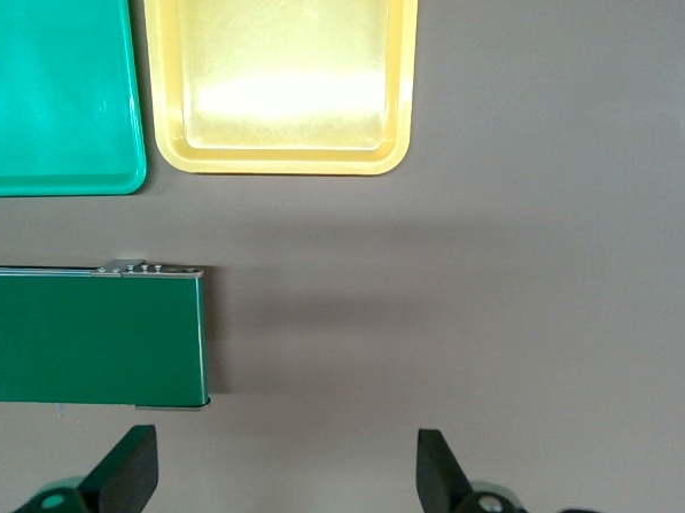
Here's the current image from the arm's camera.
Query: Swiping the long dark-green conveyor belt at (65,333) toward the gripper: left or right, from the camera's view?
Result: right
Query: Which way, right or left, should the long dark-green conveyor belt at (65,333) be pushed, as seen from the camera, to bring it to the middle of the picture?
Result: right
